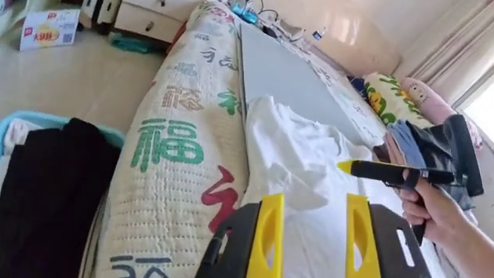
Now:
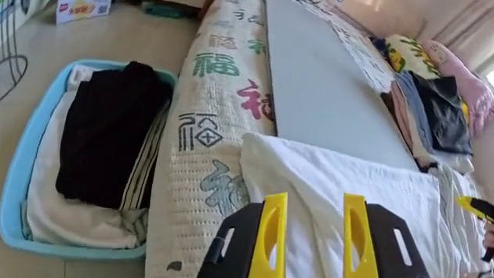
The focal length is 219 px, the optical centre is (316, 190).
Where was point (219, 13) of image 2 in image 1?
[184, 53]
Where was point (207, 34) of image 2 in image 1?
[163, 85]
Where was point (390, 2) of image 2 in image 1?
[366, 40]
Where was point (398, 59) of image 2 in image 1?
[378, 99]
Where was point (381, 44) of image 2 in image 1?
[359, 84]
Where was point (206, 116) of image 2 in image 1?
[154, 261]
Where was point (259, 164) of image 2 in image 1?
out of view
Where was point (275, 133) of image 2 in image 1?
hidden
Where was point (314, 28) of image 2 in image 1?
[294, 71]
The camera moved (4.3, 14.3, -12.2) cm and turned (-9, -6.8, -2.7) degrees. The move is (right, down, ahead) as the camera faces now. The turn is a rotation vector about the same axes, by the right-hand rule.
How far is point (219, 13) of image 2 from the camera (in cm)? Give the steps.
In image 1: (184, 53)
Lens distortion: too large to triangulate
Estimated depth ≈ 53.3 cm
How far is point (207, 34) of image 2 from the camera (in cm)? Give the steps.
In image 1: (163, 85)
Lens distortion: too large to triangulate
Estimated depth ≈ 44.0 cm
